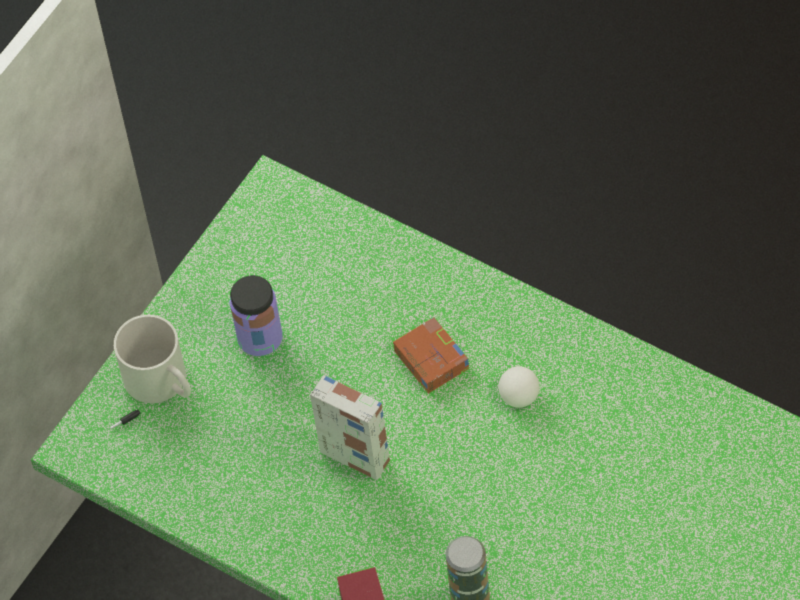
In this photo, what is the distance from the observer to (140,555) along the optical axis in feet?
17.94

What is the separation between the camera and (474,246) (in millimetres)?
5746

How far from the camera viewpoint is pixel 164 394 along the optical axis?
15.113ft

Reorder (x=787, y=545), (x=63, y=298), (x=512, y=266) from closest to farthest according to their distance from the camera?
(x=787, y=545) → (x=63, y=298) → (x=512, y=266)

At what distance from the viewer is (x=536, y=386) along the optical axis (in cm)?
454.5

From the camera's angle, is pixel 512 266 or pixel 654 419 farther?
pixel 512 266

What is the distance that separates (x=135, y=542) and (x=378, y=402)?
117.7cm

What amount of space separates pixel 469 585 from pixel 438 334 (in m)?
0.43

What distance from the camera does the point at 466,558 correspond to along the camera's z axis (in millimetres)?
4306

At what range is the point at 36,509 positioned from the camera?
537.7 cm

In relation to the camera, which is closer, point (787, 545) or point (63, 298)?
point (787, 545)

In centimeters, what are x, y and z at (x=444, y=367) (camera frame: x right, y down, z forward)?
(6.2, 9.4, 458.6)

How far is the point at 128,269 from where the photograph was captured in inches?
208.00

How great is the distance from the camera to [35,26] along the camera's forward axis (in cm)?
466.2

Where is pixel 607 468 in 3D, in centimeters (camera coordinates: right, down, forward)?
(28.4, 23.1, 451.6)

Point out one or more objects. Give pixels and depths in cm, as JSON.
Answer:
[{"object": "box", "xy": [350, 427], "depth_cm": 443.8}, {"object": "ball", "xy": [519, 387], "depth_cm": 453.2}]

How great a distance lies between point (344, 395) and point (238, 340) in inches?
10.85

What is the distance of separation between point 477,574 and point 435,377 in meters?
0.37
